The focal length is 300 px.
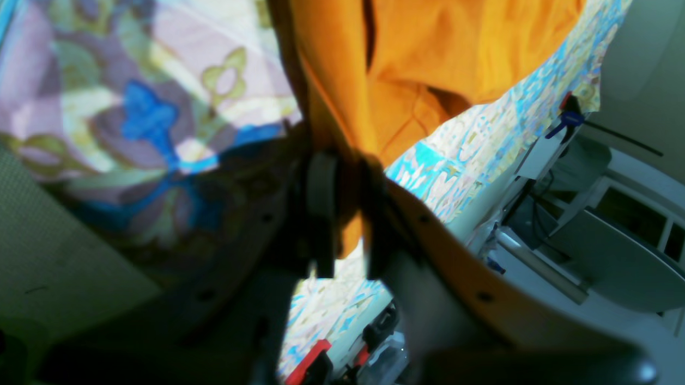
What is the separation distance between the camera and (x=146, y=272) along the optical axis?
106mm

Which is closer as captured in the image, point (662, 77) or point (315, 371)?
point (315, 371)

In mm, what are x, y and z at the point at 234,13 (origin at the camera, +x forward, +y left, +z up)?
(82, 30, 49)

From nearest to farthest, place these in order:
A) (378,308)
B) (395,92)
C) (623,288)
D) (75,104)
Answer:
(75,104) < (395,92) < (378,308) < (623,288)

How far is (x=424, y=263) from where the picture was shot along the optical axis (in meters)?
0.067

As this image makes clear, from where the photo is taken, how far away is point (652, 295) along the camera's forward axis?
0.865m

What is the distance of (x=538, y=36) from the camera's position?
201mm

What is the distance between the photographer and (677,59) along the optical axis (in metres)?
0.505

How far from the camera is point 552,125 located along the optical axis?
0.596m

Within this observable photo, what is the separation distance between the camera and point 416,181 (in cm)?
24.6

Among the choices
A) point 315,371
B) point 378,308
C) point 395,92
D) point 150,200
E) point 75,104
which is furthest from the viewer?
point 378,308

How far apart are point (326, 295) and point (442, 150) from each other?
0.156 m

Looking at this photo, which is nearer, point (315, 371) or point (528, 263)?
point (315, 371)

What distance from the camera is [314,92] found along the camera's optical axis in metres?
0.103

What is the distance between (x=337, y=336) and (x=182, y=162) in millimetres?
329

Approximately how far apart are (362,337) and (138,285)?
17.60 inches

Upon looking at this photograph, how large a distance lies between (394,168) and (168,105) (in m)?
0.145

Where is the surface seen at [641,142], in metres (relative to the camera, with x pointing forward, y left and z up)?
(0.594, -0.602, 0.101)

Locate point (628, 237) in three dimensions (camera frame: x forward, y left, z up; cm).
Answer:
(78.4, -75.7, -11.8)

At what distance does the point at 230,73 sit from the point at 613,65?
2.494ft

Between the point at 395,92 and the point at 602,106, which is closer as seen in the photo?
the point at 395,92

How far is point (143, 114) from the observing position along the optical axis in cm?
7.9

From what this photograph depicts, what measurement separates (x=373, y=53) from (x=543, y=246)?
4.354 ft
